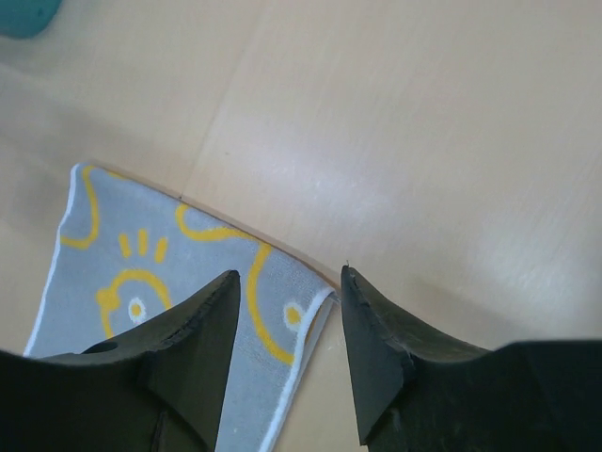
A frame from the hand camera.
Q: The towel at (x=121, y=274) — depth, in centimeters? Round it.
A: 29 cm
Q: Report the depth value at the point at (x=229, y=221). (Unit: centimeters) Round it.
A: 27 cm
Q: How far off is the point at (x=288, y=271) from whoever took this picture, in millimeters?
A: 239 mm
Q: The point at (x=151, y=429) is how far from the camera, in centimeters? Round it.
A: 7 cm
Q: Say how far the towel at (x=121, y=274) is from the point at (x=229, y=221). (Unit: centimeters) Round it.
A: 10 cm
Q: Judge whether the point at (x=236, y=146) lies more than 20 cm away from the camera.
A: Yes
